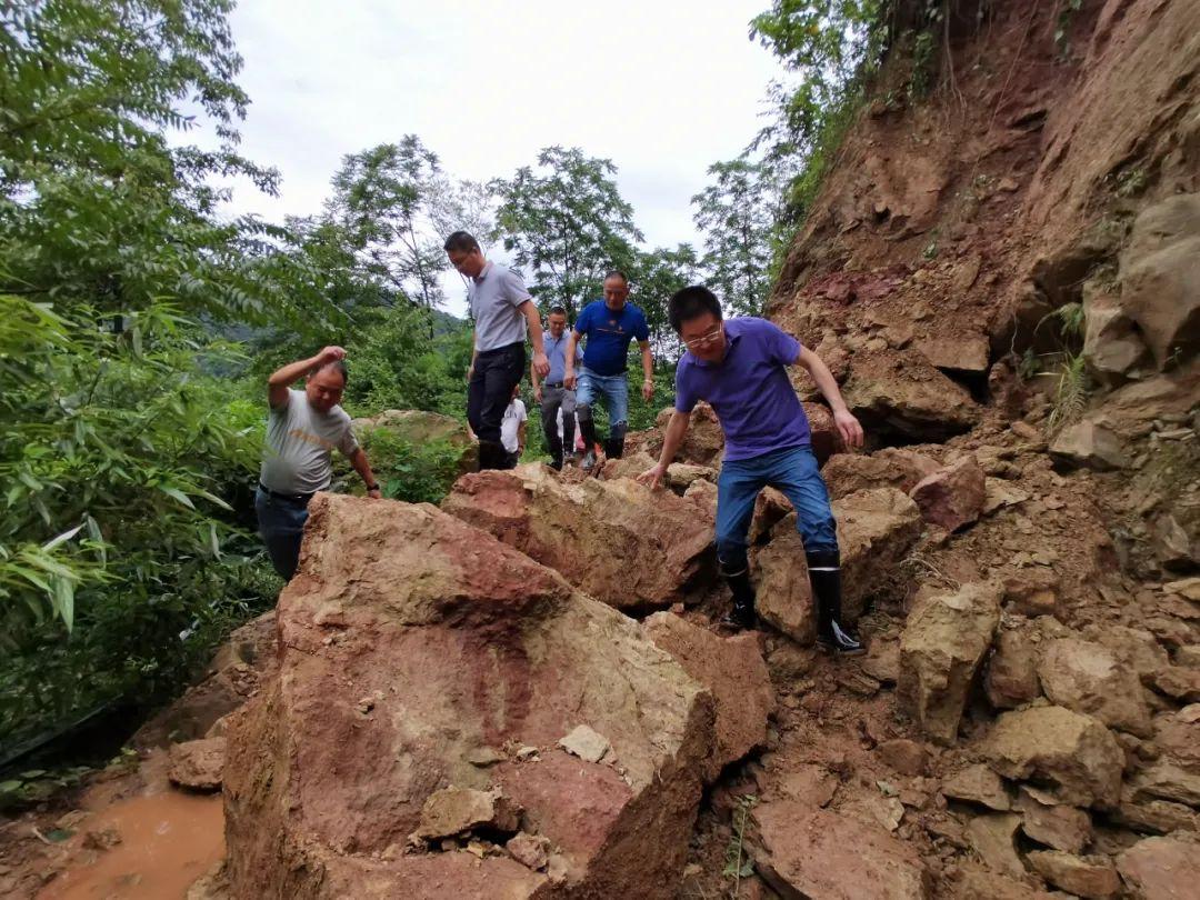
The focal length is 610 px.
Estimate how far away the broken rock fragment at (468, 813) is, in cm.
167.1
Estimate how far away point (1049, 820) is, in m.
2.039
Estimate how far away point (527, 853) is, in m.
1.610
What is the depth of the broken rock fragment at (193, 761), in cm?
266.6
